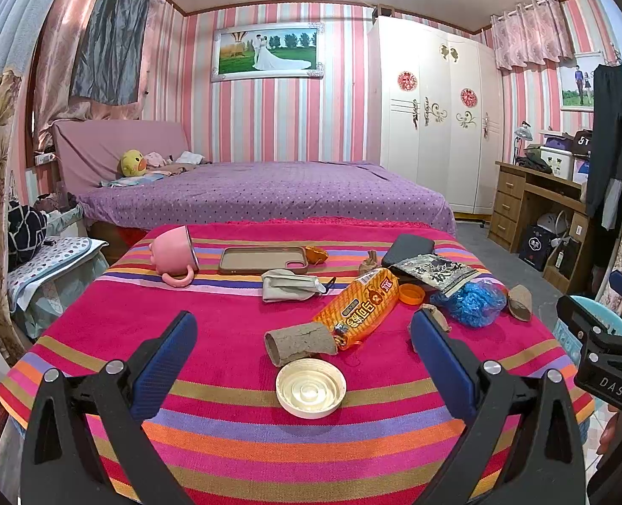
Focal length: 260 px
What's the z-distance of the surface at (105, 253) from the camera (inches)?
45.9 inches
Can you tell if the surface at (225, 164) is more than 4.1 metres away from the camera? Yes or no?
no
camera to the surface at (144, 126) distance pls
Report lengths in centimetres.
188.3 centimetres
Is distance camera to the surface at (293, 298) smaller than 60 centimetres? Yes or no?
yes
